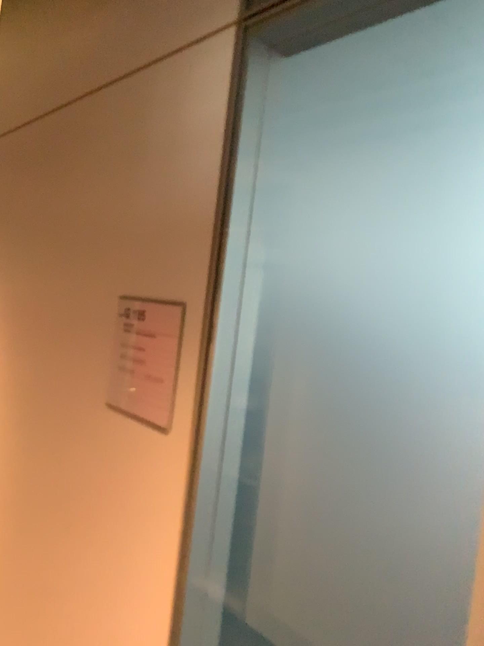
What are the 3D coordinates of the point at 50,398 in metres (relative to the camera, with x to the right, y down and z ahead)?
(-0.44, 0.19, 1.24)

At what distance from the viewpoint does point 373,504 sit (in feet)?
2.29

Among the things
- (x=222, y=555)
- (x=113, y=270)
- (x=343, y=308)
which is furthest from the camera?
(x=113, y=270)

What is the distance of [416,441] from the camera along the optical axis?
66 centimetres

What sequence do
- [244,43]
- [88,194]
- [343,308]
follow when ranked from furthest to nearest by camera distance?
[88,194]
[244,43]
[343,308]

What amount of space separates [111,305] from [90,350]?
0.12 meters

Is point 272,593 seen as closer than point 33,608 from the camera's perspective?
Yes

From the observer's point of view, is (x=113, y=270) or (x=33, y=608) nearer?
(x=113, y=270)

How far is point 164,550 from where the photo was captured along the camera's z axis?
2.82 ft

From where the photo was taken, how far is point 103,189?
112 centimetres

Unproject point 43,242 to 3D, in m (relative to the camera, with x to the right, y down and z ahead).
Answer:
(-0.50, -0.19, 1.35)

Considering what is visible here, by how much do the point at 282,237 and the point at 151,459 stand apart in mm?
432

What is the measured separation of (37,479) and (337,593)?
31.8 inches

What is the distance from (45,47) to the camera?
1426 millimetres

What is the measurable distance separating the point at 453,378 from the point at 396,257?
173mm

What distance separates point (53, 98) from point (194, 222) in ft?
2.49

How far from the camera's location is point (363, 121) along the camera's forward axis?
29.8 inches

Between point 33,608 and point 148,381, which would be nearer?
point 148,381

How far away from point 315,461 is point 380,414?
0.14 meters

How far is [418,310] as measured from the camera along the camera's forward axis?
2.21 feet

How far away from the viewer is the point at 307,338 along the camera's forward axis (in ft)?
2.64

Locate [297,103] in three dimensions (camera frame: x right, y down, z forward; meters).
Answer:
(0.09, -0.34, 0.86)

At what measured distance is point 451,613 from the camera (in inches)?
24.1
